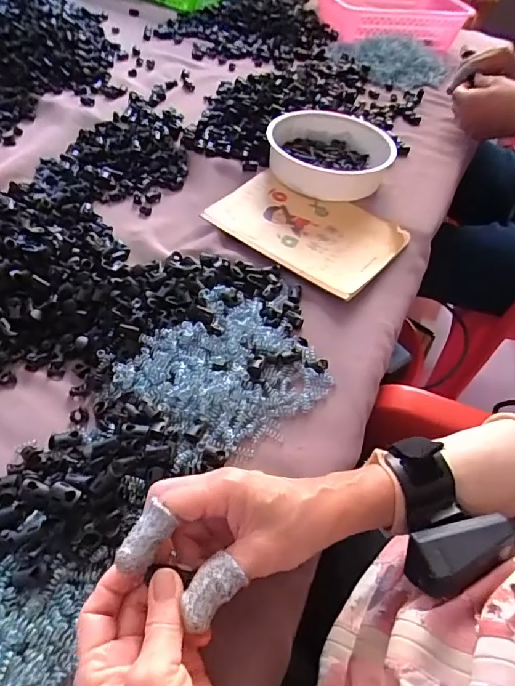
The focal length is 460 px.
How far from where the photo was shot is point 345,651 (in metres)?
0.337

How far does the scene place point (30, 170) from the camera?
587 mm

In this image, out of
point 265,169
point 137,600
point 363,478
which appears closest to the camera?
point 137,600

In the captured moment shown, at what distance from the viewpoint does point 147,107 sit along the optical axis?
0.679 m

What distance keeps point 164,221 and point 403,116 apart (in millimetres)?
474

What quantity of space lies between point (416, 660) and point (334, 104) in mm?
715

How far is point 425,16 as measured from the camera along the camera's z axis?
1.025 m

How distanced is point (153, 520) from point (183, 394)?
0.419 ft

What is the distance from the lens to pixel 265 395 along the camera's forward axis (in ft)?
1.314

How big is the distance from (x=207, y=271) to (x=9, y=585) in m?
0.309

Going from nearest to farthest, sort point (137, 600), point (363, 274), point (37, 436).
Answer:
point (137, 600) < point (37, 436) < point (363, 274)

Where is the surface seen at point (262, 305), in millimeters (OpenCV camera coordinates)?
(5, -37, 458)

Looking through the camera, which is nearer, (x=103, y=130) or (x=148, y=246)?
(x=148, y=246)

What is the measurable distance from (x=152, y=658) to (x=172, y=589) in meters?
0.036

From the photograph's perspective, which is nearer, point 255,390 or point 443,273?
point 255,390

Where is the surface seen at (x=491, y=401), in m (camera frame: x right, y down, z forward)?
(0.573, 0.143, 1.139)

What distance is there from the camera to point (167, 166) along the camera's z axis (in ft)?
1.984

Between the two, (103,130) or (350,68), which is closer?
(103,130)

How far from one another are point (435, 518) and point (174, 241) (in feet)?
1.289

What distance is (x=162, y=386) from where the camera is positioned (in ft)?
1.272

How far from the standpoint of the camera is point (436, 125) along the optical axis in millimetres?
759

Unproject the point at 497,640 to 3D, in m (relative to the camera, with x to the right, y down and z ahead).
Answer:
(0.119, 0.148, 0.230)

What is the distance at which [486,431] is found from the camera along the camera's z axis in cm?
34.4
